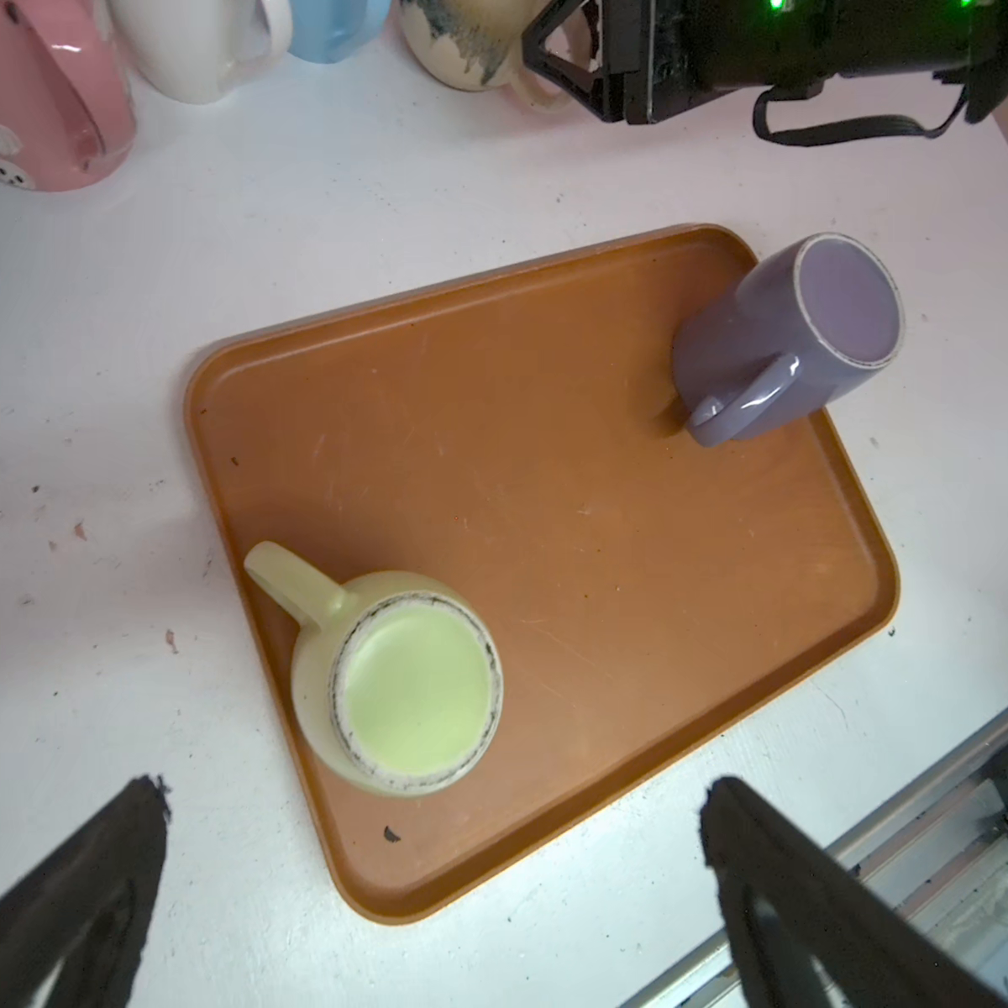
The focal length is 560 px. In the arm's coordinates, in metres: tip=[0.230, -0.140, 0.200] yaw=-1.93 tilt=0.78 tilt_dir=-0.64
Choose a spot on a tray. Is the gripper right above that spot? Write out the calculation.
Tray: pixel (444, 432)
Going straight down, the gripper lands at: (362, 748)
Offset right in the image ≈ 0.055 m
Offset up in the image ≈ 0.139 m
Image right, in the arm's axes = (cos(yaw), sin(yaw)) = (cos(-1.93), sin(-1.93)) = (-0.352, -0.936)
Image up, in the arm's axes = (-sin(yaw), cos(yaw)) = (0.936, -0.352)
Move = offset right · image right + offset up · image up = 0.055 · (-0.352, -0.936) + 0.139 · (0.936, -0.352) = (0.111, -0.100) m
Goal = tip + move = (0.230, -0.140) + (0.111, -0.100) = (0.341, -0.240) m
Distance to move = √(0.111² + (-0.100)²) = 0.149 m
Lined up (within 0.02 m)? 0.149 ≥ 0.02, so no
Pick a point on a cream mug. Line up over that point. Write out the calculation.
Cream mug: pixel (394, 659)
Going straight down, the gripper lands at: (362, 748)
Offset right in the image ≈ 0.009 m
Offset up in the image ≈ 0.024 m
Image right, in the arm's axes = (cos(yaw), sin(yaw)) = (cos(-1.93), sin(-1.93)) = (-0.352, -0.936)
Image up, in the arm's axes = (-sin(yaw), cos(yaw)) = (0.936, -0.352)
Move = offset right · image right + offset up · image up = 0.009 · (-0.352, -0.936) + 0.024 · (0.936, -0.352) = (0.019, -0.017) m
Goal = tip + move = (0.230, -0.140) + (0.019, -0.017) = (0.249, -0.157) m
Distance to move = √(0.019² + (-0.017)²) = 0.025 m
Lined up before moving (within 0.02 m)? 0.025 ≥ 0.02, so no
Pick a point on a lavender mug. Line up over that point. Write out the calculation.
Lavender mug: pixel (797, 333)
Going straight down, the gripper lands at: (362, 748)
Offset right in the image ≈ 0.215 m
Offset up in the image ≈ 0.173 m
Image right, in the arm's axes = (cos(yaw), sin(yaw)) = (cos(-1.93), sin(-1.93)) = (-0.352, -0.936)
Image up, in the arm's axes = (-sin(yaw), cos(yaw)) = (0.936, -0.352)
Move = offset right · image right + offset up · image up = 0.215 · (-0.352, -0.936) + 0.173 · (0.936, -0.352) = (0.086, -0.262) m
Goal = tip + move = (0.230, -0.140) + (0.086, -0.262) = (0.316, -0.402) m
Distance to move = √(0.086² + (-0.262)²) = 0.276 m
Lined up before moving (within 0.02 m)? 0.276 ≥ 0.02, so no
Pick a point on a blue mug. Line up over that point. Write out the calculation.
Blue mug: pixel (322, 47)
Going straight down, the gripper lands at: (362, 748)
Offset right in the image ≈ -0.024 m
Offset up in the image ≈ 0.352 m
Image right, in the arm's axes = (cos(yaw), sin(yaw)) = (cos(-1.93), sin(-1.93)) = (-0.352, -0.936)
Image up, in the arm's axes = (-sin(yaw), cos(yaw)) = (0.936, -0.352)
Move = offset right · image right + offset up · image up = -0.024 · (-0.352, -0.936) + 0.352 · (0.936, -0.352) = (0.338, -0.101) m
Goal = tip + move = (0.230, -0.140) + (0.338, -0.101) = (0.568, -0.241) m
Distance to move = √(0.338² + (-0.101)²) = 0.353 m
Lined up before moving (within 0.02 m)? 0.353 ≥ 0.02, so no
